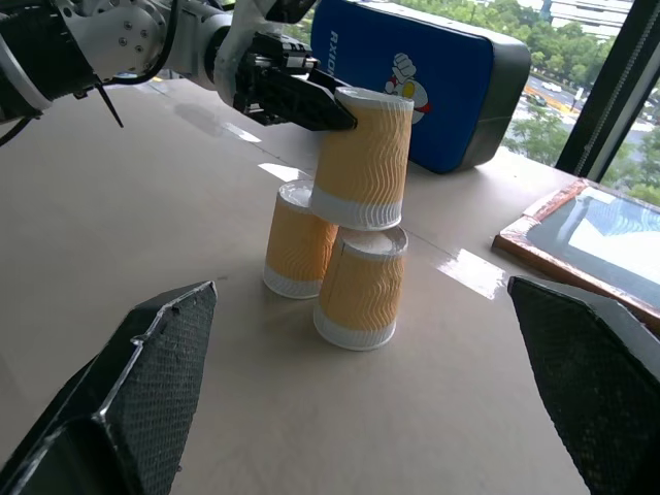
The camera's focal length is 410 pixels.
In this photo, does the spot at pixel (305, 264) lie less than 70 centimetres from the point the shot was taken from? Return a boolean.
True
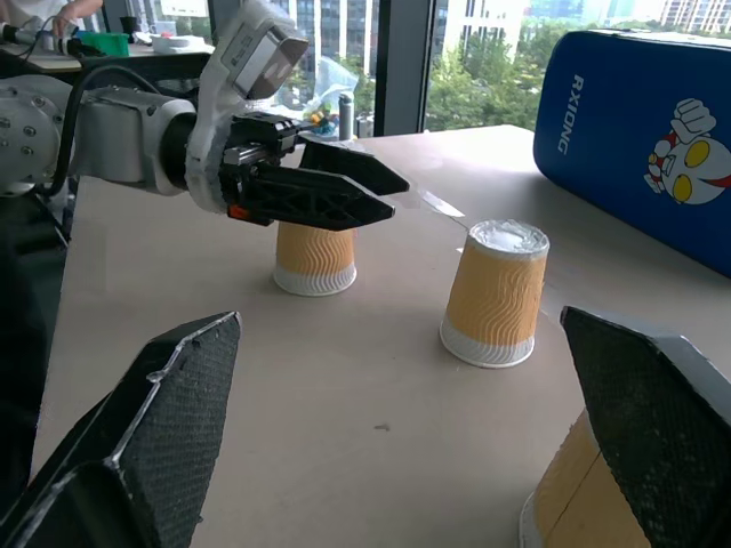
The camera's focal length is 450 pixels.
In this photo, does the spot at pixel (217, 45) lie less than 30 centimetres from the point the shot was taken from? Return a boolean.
True
